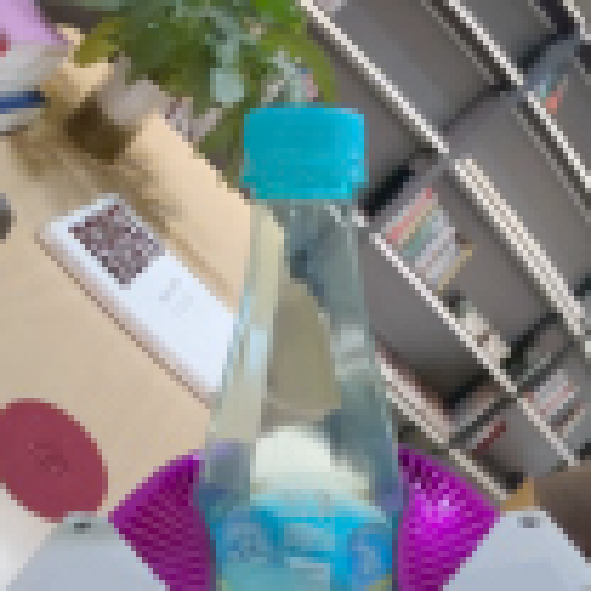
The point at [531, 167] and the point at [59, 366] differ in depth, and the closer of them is the point at [59, 366].
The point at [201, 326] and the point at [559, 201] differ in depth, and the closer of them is the point at [201, 326].
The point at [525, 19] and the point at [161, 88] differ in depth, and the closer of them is the point at [161, 88].
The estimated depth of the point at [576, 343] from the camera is 2.0 m.
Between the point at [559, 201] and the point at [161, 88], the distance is 2.0 m.
